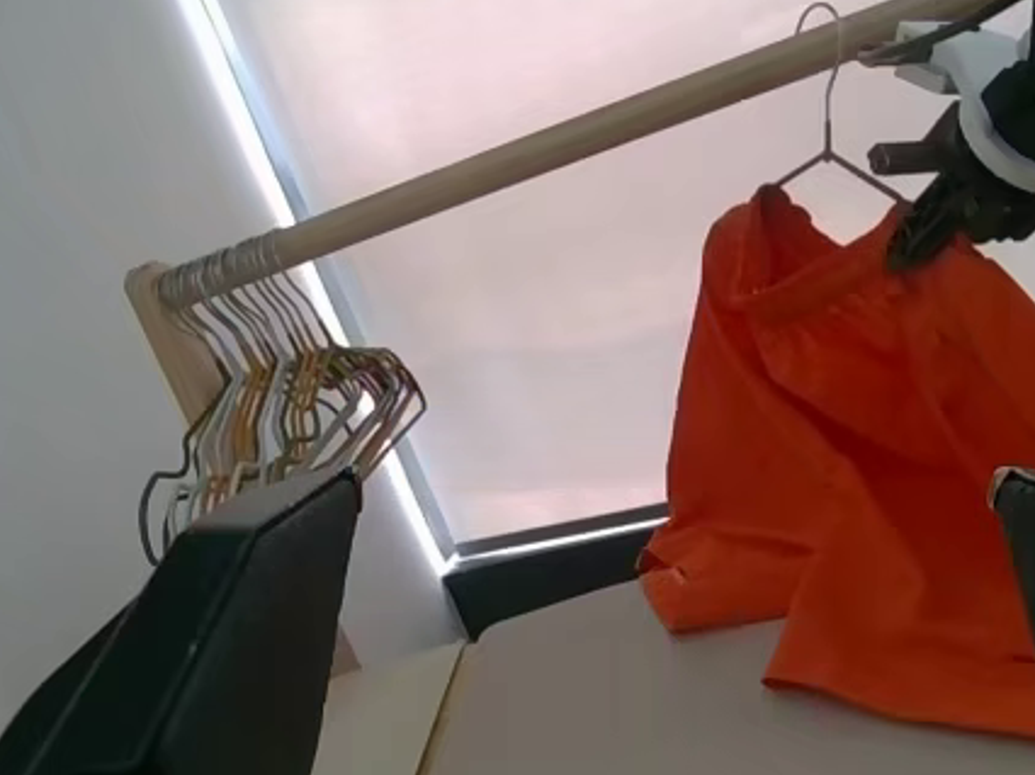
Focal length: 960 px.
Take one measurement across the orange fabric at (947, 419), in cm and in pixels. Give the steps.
True size ≈ 24.2 cm
Edges: (871, 708), (990, 261)
Apparent size = sqrt((990 - 871)^2 + (708 - 261)^2) = 463 px
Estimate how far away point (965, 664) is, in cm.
46.2
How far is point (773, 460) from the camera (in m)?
0.636
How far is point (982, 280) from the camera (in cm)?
50.5
